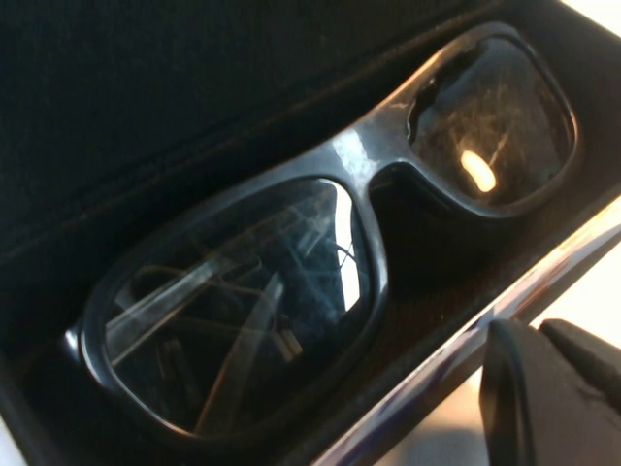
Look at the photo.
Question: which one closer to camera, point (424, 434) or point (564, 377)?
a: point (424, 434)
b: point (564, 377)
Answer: b

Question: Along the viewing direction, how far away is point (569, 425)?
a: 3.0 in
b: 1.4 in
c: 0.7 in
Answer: a

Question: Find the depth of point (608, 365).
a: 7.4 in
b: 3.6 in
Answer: b

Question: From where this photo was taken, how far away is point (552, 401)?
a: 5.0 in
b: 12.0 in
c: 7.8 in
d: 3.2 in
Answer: d

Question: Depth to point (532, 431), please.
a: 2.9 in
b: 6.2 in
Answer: a

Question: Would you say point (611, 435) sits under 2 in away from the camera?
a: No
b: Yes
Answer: a

